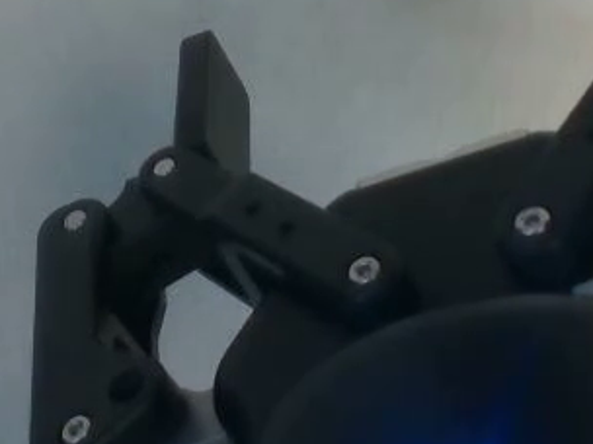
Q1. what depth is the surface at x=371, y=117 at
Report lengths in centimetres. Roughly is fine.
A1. Estimated at 36 centimetres.

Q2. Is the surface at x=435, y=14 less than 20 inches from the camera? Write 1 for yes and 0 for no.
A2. 1

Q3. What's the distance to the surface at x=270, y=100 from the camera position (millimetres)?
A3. About 352 millimetres from the camera.

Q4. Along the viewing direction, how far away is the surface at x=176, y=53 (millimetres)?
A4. Maybe 342 millimetres.

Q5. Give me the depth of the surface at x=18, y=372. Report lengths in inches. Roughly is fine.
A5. Around 17 inches.

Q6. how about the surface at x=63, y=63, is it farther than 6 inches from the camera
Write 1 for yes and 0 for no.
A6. 1

